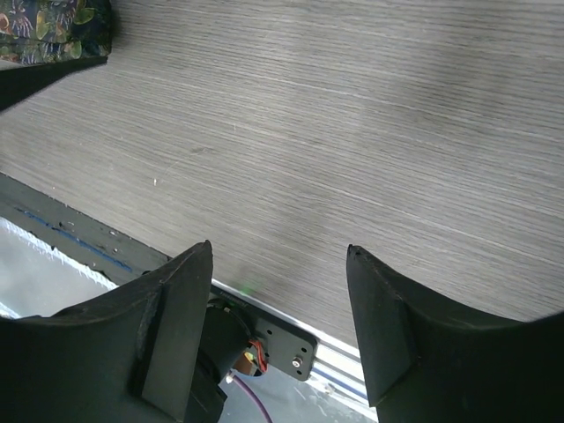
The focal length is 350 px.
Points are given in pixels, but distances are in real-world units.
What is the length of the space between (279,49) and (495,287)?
215 millimetres

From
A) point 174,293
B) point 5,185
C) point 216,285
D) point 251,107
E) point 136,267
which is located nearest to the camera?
point 174,293

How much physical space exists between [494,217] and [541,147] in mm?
48

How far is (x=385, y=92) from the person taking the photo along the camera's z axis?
0.679ft

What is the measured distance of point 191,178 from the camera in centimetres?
32.2

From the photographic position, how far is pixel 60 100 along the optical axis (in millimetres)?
363

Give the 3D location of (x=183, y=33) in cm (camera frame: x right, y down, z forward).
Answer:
(-7.4, -13.2, 25.5)

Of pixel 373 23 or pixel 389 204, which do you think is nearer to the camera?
pixel 373 23

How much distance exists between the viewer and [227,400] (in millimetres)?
488

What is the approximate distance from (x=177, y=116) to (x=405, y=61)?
189 mm

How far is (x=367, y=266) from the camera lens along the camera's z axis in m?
0.114

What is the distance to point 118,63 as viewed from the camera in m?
0.299

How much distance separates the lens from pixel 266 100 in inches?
9.74

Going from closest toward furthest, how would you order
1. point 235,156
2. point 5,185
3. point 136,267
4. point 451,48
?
point 451,48, point 235,156, point 136,267, point 5,185

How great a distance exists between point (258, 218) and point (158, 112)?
12.9cm

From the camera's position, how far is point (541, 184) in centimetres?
19.0

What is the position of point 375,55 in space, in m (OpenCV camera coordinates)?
(0.054, -0.091, 0.200)

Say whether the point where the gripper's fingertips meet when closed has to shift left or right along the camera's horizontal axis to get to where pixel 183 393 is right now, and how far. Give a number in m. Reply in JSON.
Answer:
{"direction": "left", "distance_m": 0.029}

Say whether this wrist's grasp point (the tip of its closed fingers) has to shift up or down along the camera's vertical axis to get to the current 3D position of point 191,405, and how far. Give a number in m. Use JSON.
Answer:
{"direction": "down", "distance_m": 0.139}

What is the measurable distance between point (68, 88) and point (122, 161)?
0.292ft

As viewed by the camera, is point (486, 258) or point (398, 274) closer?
point (398, 274)

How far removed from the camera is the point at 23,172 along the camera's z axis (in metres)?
0.480

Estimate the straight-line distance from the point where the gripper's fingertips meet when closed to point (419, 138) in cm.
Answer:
12.2

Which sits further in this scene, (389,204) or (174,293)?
(389,204)

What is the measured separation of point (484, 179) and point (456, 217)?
30mm

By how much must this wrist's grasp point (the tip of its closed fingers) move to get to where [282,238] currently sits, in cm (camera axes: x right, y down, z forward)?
(0.2, 0.6, 15.3)

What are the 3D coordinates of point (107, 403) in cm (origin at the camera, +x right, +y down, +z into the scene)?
(-3.5, 3.8, 6.8)
